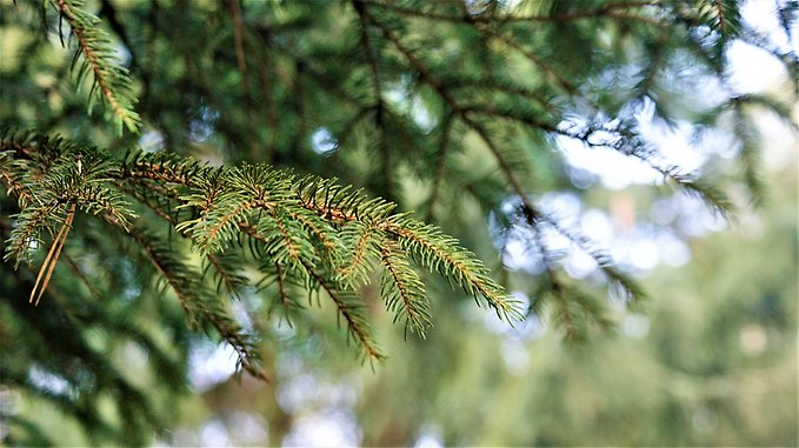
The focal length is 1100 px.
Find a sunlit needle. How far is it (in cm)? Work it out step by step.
Location: (52, 258)
Endpoints: (34, 305), (74, 205)
Apparent size = sqrt((74 - 34)**2 + (305 - 205)**2) = 108 px
Actual size ~ 6.0 cm
Depth = focal length * actual size / apparent size = 1100 * 6.0 / 108 = 61.1 cm
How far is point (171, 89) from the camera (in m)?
0.761
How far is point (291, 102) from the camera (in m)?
0.798
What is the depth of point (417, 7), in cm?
67.8
